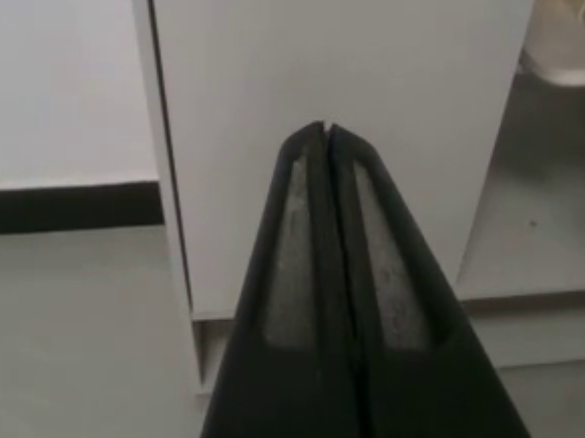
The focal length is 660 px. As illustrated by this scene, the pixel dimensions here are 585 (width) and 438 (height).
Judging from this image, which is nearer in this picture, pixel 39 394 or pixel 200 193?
pixel 200 193

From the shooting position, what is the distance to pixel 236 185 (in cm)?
45.1

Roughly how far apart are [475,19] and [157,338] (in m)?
0.473

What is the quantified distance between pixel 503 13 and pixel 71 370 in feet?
1.745

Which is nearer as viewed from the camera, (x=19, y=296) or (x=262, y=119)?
(x=262, y=119)

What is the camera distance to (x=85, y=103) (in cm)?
69.5

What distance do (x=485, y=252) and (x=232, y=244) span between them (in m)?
0.268

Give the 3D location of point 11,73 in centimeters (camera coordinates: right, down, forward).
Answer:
(-28.7, -14.9, 65.9)

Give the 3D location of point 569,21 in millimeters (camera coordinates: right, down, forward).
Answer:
(223, -160, 528)

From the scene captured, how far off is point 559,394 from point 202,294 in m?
0.391

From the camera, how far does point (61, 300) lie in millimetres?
733

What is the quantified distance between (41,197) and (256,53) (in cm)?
47.7

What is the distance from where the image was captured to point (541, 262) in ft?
2.064

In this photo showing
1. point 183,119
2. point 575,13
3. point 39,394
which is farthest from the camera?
point 39,394

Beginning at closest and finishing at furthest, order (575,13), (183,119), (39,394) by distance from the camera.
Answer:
1. (183,119)
2. (575,13)
3. (39,394)

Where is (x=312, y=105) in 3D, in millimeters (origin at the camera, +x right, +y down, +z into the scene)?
(13, -72, 415)

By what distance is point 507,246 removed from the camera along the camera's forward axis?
640 mm

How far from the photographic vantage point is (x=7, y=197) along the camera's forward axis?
0.759m

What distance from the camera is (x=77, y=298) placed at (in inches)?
28.97

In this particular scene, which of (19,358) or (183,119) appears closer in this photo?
(183,119)

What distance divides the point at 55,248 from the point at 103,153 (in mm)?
133

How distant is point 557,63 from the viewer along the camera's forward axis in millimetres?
475

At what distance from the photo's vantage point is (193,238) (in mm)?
480
